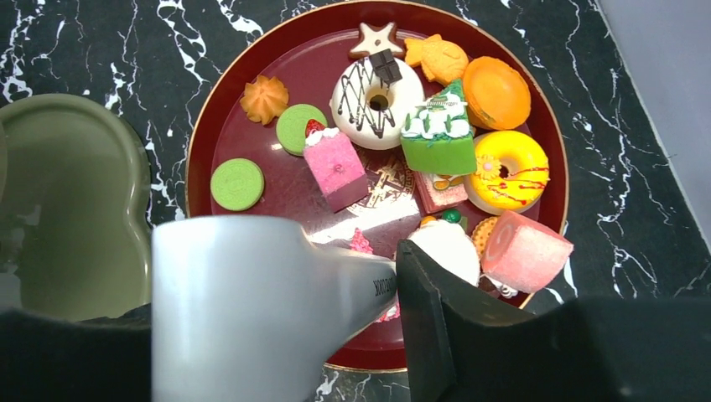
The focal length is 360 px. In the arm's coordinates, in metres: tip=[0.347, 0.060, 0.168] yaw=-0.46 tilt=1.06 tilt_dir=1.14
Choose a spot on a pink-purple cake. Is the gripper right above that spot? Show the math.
Pink-purple cake: pixel (332, 158)
Where the gripper would land: (337, 247)
Error right in the image ≈ -0.012 m
Error up in the image ≈ 0.068 m
Image right, in the arm's axes = (cos(yaw), sin(yaw)) = (cos(-0.46), sin(-0.46)) = (0.896, -0.444)
Image up, in the arm's axes = (-sin(yaw), cos(yaw)) = (0.444, 0.896)
Move = error right × image right + error up × image up = -0.012 × (0.896, -0.444) + 0.068 × (0.444, 0.896) = (0.019, 0.066) m
Goal = tip + move = (0.347, 0.060) + (0.019, 0.066) = (0.366, 0.126) m
Length of the move = √(0.019² + 0.066²) = 0.069 m
Lined up (within 0.02 m)? 0.069 ≥ 0.02, so no
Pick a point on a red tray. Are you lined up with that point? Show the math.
Red tray: pixel (299, 54)
Where the gripper would land: (337, 247)
Error right in the image ≈ -0.048 m
Error up in the image ≈ 0.185 m
Image right, in the arm's axes = (cos(yaw), sin(yaw)) = (cos(-0.46), sin(-0.46)) = (0.896, -0.444)
Image up, in the arm's axes = (-sin(yaw), cos(yaw)) = (0.444, 0.896)
Move = error right × image right + error up × image up = -0.048 × (0.896, -0.444) + 0.185 × (0.444, 0.896) = (0.039, 0.187) m
Goal = tip + move = (0.347, 0.060) + (0.039, 0.187) = (0.386, 0.247) m
Length of the move = √(0.039² + 0.187²) = 0.191 m
Lined up (within 0.02 m)? 0.191 ≥ 0.02, so no
